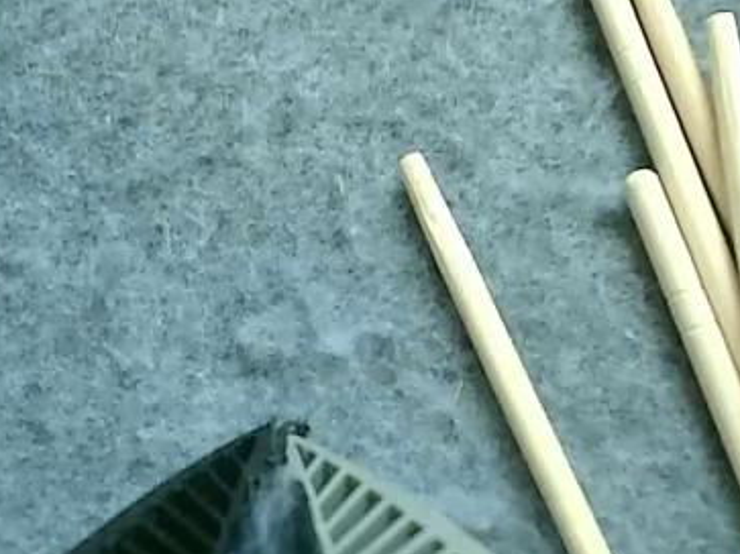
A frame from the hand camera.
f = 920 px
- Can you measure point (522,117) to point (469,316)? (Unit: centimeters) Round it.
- 4 cm
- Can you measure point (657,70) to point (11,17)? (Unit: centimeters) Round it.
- 11 cm
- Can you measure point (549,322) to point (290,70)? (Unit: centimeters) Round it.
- 6 cm
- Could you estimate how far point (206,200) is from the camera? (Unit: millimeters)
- 153 mm
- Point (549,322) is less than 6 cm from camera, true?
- no
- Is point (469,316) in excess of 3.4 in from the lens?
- yes
